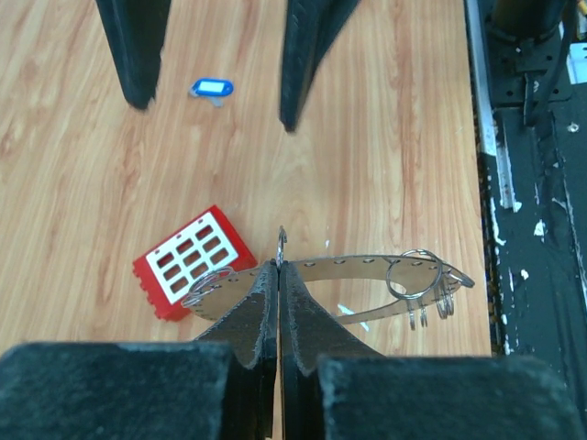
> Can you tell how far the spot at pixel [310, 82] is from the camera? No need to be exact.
5 inches
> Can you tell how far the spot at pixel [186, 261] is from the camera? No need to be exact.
14 inches
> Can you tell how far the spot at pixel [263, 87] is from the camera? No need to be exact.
18 inches
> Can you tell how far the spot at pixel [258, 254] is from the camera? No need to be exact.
15 inches
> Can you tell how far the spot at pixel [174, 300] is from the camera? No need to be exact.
14 inches
